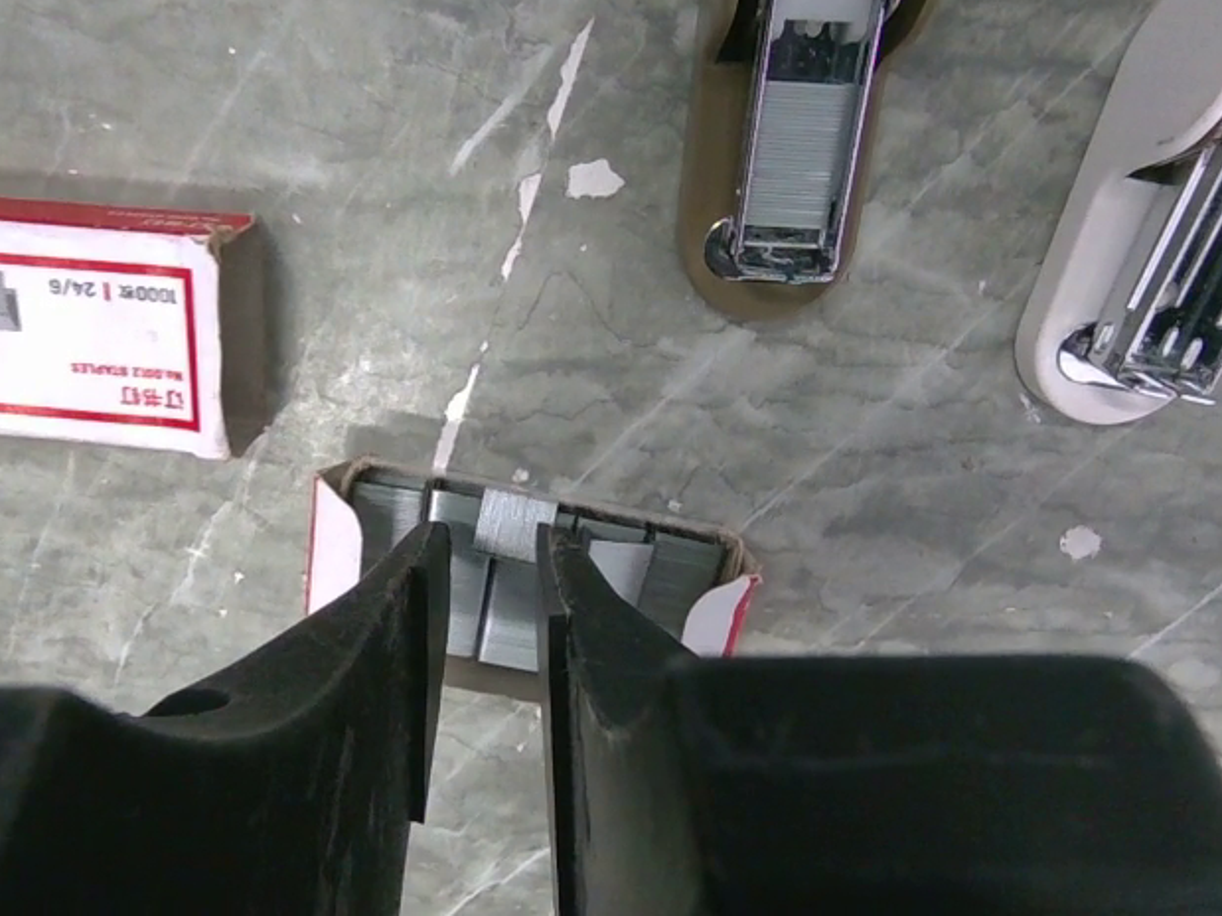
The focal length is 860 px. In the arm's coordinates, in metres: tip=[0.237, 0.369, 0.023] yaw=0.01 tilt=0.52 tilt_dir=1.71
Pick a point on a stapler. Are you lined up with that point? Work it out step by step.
Stapler: at (1203, 180)
Spot straight below the gripper: (496, 526)
Error right in the picture ≈ 0.101 m
Error up in the picture ≈ 0.062 m
Picture right, in the arm's axes = (cos(yaw), sin(yaw)) = (cos(0.01), sin(0.01)) = (1.000, 0.010)
Picture up, in the arm's axes = (-sin(yaw), cos(yaw)) = (-0.010, 1.000)
Move = error right × picture right + error up × picture up = 0.101 × (1.000, 0.010) + 0.062 × (-0.010, 1.000) = (0.100, 0.063) m
New position = tip + move = (0.237, 0.369) + (0.100, 0.063) = (0.337, 0.432) m
Distance to move = √(0.100² + 0.063²) = 0.118 m
Lined up (within 0.02 m)? 0.118 ≥ 0.02, so no
